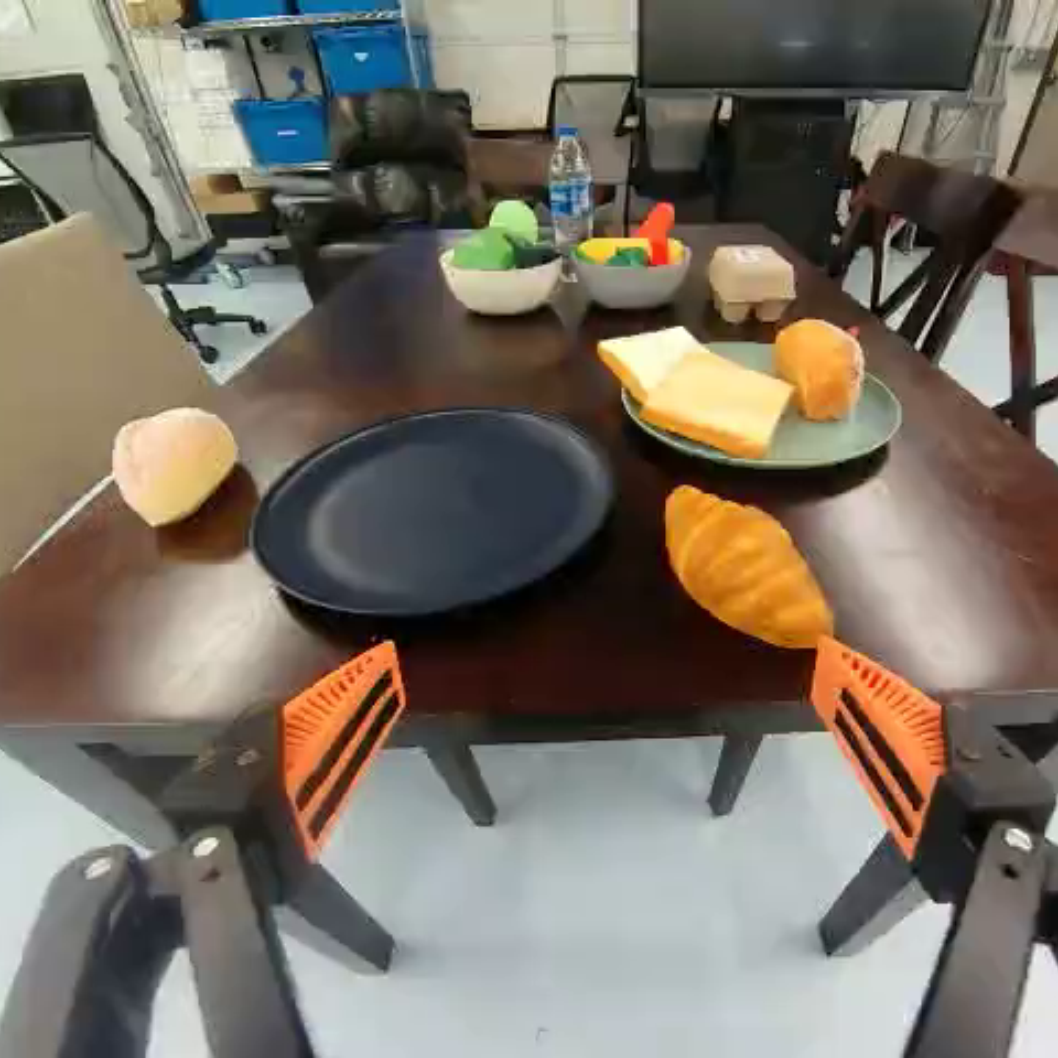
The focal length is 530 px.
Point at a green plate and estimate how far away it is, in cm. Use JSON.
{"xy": [803, 441], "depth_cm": 46.1}
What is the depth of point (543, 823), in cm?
89.4
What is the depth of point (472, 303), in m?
0.668
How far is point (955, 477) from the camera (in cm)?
42.4
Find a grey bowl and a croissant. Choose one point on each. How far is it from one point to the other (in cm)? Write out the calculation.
Grey bowl: pixel (618, 287), depth ≈ 68.2 cm
Croissant: pixel (735, 560), depth ≈ 29.6 cm
Difference across the image ≈ 35.2 cm
Depth difference = 68.2 - 29.6 = 38.6 cm
Distance = sqrt(difference across the image^2 + depth difference^2) = sqrt(35.2^2 + 38.6^2) = 52.2 cm
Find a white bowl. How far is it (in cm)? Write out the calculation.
Position in the image: (514, 292)
Edges: (446, 280), (554, 289)
Apparent span = sqrt((554 - 446)^2 + (289 - 280)^2) = 108 px
Real span ≈ 13.2 cm
Distance = focal length * real span / apparent span = 530 * 13.2 / 108 = 64.8 cm
